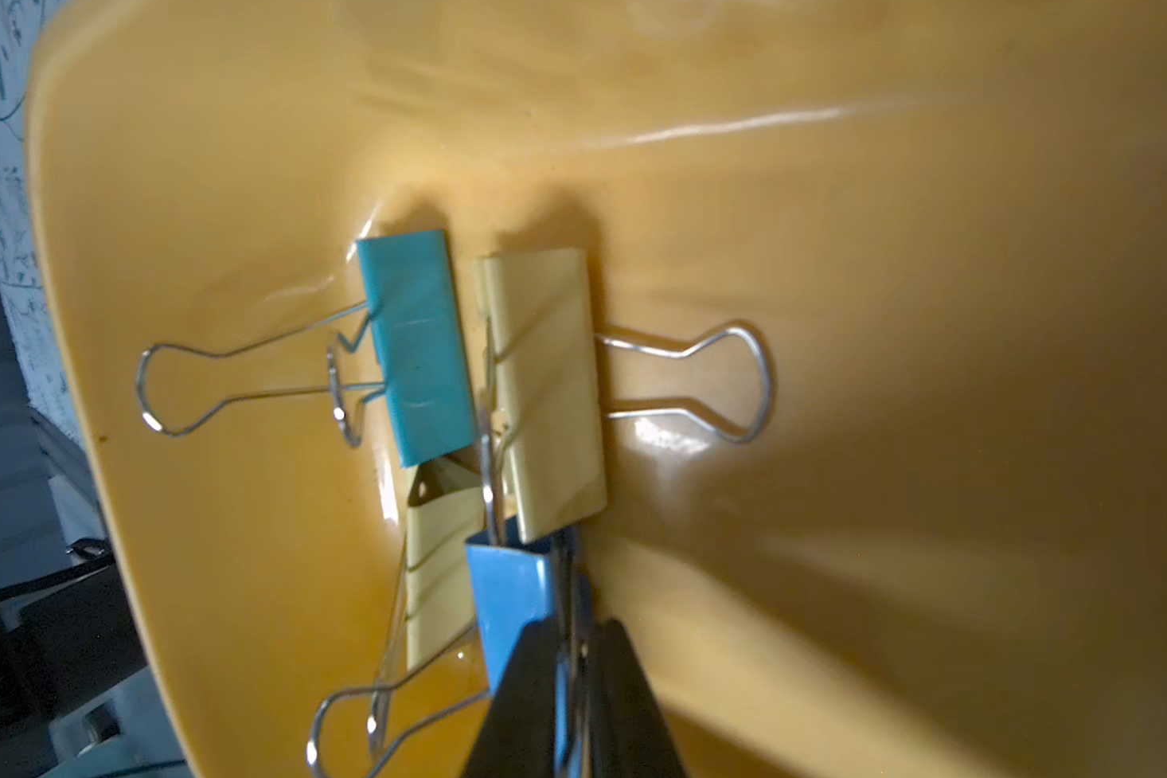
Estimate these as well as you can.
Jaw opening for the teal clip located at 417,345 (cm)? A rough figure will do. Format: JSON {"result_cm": 2}
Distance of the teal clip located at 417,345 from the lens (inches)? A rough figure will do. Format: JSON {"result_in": 5}
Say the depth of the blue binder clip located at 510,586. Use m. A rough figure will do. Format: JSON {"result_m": 0.10}
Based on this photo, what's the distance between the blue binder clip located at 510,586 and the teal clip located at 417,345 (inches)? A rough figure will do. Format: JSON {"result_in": 2}
